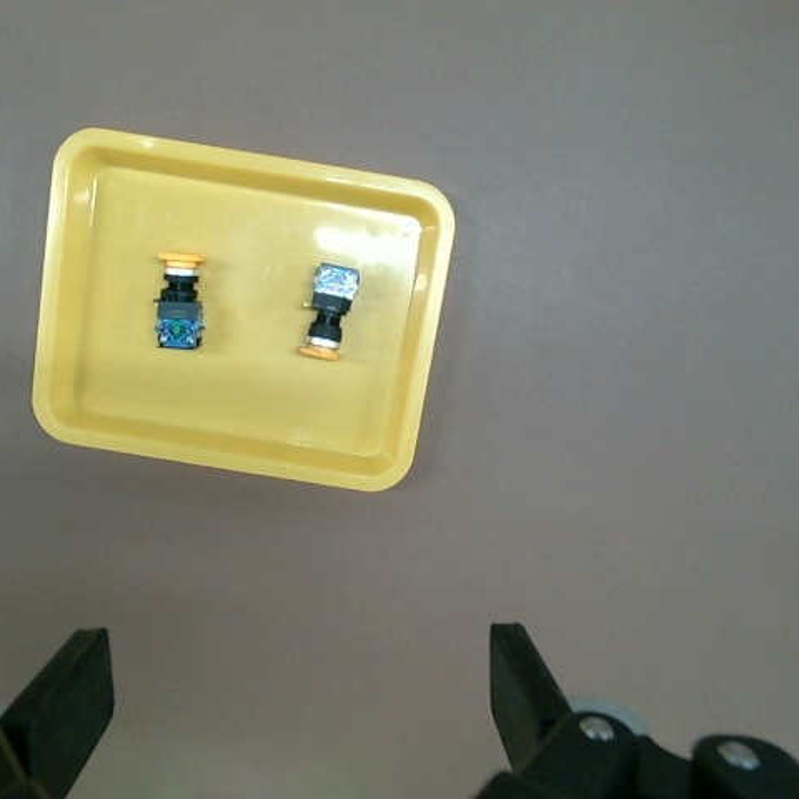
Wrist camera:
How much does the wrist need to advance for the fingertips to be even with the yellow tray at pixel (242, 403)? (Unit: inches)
16.5 inches
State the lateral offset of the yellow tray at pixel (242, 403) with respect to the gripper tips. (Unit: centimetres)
7.6 centimetres to the left
